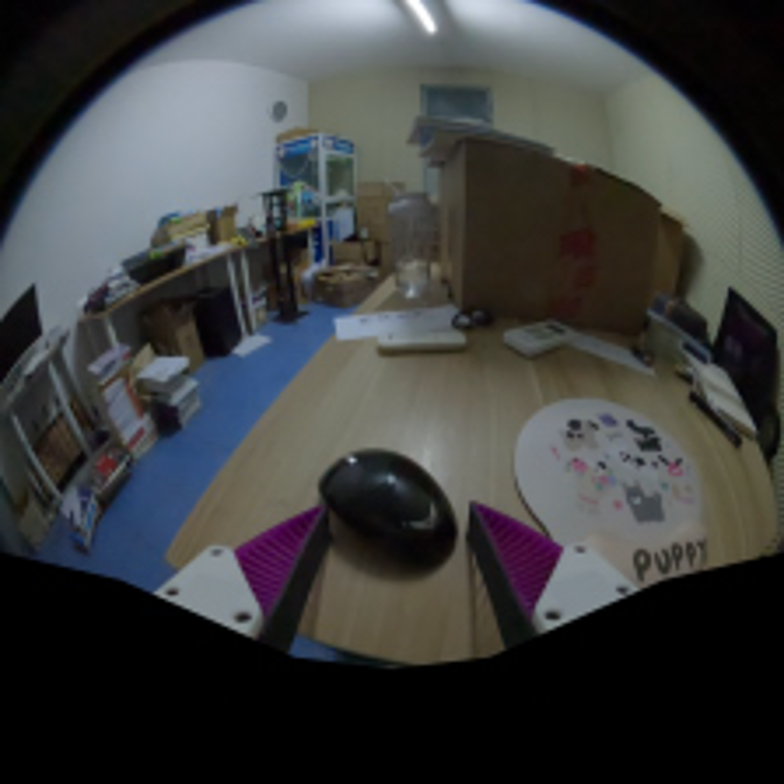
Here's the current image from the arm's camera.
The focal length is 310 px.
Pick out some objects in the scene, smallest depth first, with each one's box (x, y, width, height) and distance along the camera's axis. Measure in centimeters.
- round white mouse pad: [514, 399, 186, 147]; 22.7 cm
- white calculator: [504, 322, 66, 35]; 41.1 cm
- white keyboard: [378, 329, 88, 25]; 41.4 cm
- large cardboard box: [441, 140, 221, 192]; 42.2 cm
- white paper sheet: [336, 304, 122, 36]; 51.1 cm
- stack of books: [136, 357, 64, 73]; 128.0 cm
- large cardboard box: [140, 301, 63, 70]; 157.8 cm
- black speaker: [192, 287, 50, 70]; 183.8 cm
- white paper sheet: [231, 336, 42, 21]; 213.6 cm
- large cardboard box: [357, 182, 49, 60]; 276.7 cm
- large cardboard box: [332, 238, 46, 28]; 300.4 cm

